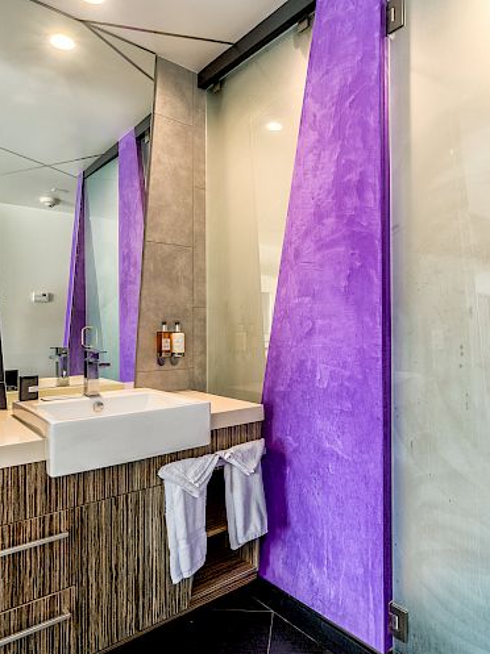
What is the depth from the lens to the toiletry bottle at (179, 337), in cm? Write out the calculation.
Edge pixels: (177, 321), (178, 358)
Actual span parallel to the image plane ≈ 20.1 cm
Span in pixels = sqrt((178 - 177)^2 + (358 - 321)^2) = 37 px
Focal length ≈ 460 px
Depth = focal length * actual span / span in pixels = 460 * 20.1 / 37 = 249.9 cm
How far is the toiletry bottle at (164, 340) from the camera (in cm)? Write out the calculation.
Edge pixels: (162, 321), (163, 362)
Actual span parallel to the image plane ≈ 22.3 cm
Span in pixels = sqrt((163 - 162)^2 + (362 - 321)^2) = 41 px
Depth = focal length * actual span / span in pixels = 460 * 22.3 / 41 = 250.2 cm
